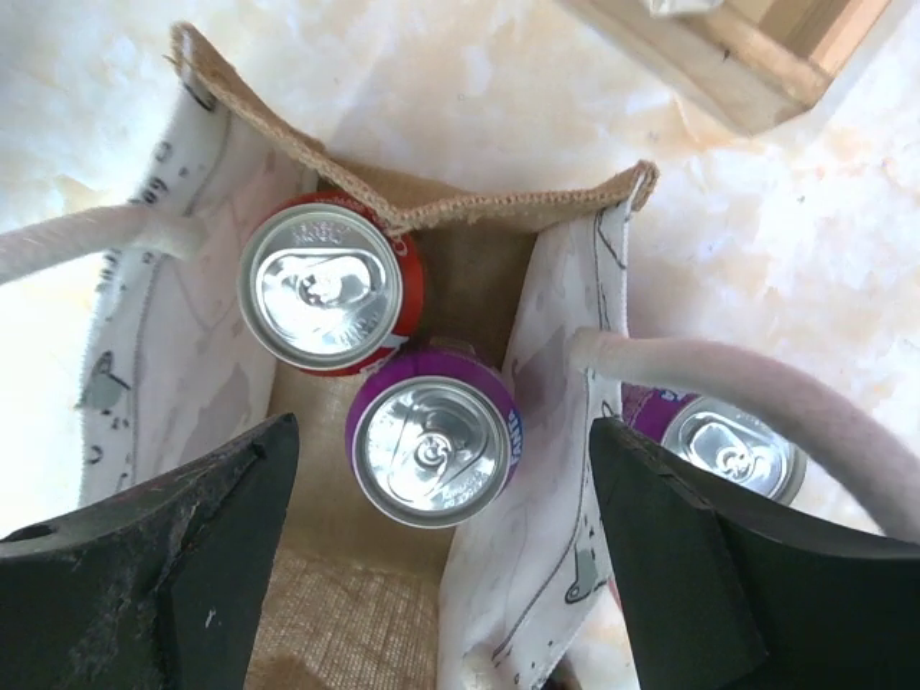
(1) How wide should I open the fingers to get around the purple can @ (x=433, y=424)?
Solution: 6.0 cm.
